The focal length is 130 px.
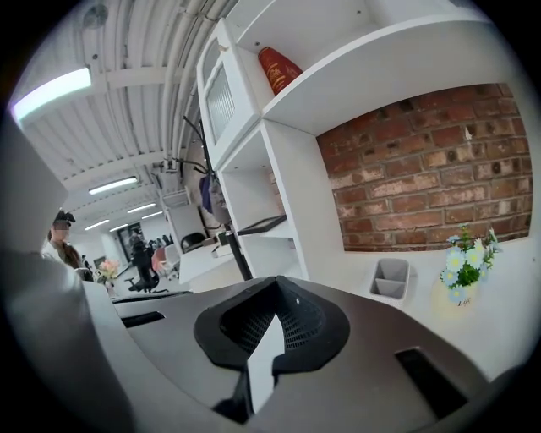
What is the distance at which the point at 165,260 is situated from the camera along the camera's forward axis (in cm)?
254.5

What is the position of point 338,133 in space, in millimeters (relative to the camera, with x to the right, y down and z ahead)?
(221, -296, 378)

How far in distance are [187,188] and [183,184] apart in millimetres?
722

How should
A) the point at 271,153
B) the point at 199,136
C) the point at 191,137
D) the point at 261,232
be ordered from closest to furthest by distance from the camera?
1. the point at 271,153
2. the point at 261,232
3. the point at 199,136
4. the point at 191,137

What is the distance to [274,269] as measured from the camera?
0.532 metres

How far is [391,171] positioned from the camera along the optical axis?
301 mm

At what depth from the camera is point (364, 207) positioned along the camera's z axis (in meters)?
0.398

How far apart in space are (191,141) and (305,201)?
7.673ft

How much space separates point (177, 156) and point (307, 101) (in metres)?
2.803

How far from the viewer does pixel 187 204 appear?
2.676 metres

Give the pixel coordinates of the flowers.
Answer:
(461, 260)

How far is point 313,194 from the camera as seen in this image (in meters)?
0.308

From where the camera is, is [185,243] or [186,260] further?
[185,243]

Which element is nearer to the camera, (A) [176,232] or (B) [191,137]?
(B) [191,137]

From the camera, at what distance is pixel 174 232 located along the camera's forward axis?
6.044 ft

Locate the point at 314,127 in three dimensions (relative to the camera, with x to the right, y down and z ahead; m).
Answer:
(0.108, -0.255, 0.311)

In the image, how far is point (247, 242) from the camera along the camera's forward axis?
1.528 ft

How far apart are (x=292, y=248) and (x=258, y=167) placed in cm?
40.6
